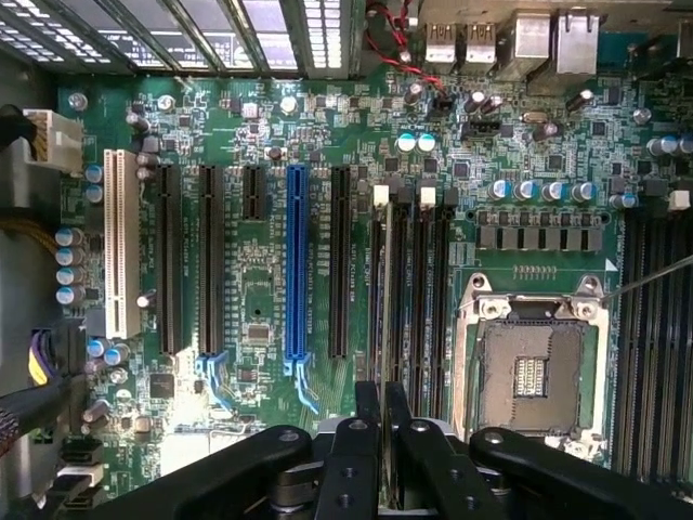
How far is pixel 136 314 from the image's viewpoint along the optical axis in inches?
7.96

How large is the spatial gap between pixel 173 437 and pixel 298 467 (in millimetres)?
140

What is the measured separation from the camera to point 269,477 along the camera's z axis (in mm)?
92

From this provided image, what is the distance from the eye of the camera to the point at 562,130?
203mm

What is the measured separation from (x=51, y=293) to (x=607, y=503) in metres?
0.231

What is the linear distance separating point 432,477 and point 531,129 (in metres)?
0.178

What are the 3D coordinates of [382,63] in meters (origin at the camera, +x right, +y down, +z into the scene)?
(0.018, -0.096, 0.202)

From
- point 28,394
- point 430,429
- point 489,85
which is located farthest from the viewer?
point 489,85

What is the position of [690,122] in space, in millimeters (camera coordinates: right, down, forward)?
(168, -69, 206)

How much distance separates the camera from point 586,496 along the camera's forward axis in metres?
0.080

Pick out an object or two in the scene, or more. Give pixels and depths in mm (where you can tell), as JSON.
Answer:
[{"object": "ram", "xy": [387, 308]}, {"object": "bare processor socket", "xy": [532, 374], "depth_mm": 210}]

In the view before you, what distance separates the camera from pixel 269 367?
0.690ft

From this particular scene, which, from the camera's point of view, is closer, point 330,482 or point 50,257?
point 330,482

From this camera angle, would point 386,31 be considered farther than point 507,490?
Yes

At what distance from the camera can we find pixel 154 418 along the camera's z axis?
0.693ft

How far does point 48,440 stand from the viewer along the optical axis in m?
0.185

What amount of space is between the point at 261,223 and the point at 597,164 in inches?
6.53

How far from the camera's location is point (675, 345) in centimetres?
20.9
